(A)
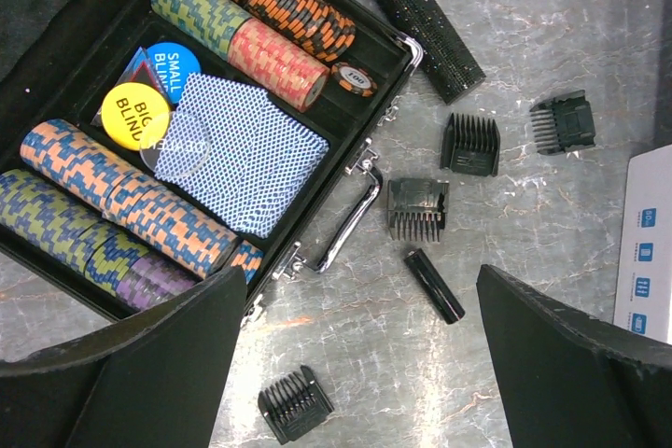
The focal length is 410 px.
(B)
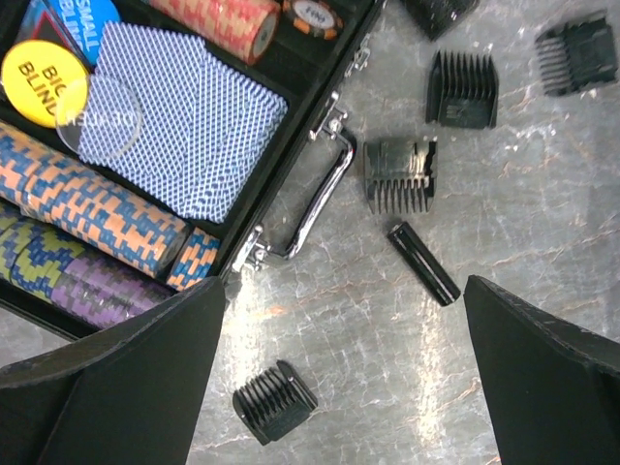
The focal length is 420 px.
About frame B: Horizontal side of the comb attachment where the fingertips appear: left
